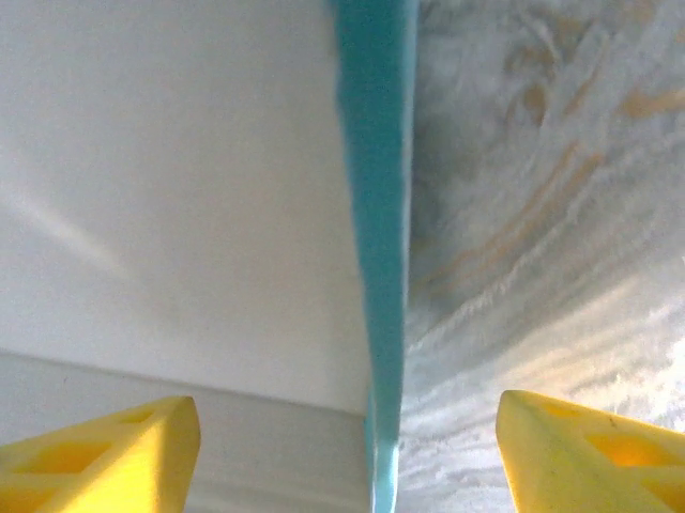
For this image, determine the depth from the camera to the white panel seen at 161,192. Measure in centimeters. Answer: about 7.9 centimeters
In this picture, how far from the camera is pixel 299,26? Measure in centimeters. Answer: about 5.3 centimeters
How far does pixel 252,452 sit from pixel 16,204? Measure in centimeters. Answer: about 9.7 centimeters
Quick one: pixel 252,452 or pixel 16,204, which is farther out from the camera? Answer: pixel 252,452
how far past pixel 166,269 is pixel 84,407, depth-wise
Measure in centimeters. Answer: about 4.4 centimeters
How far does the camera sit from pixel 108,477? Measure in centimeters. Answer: about 6.2 centimeters
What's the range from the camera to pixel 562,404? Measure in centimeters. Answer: about 8.2 centimeters
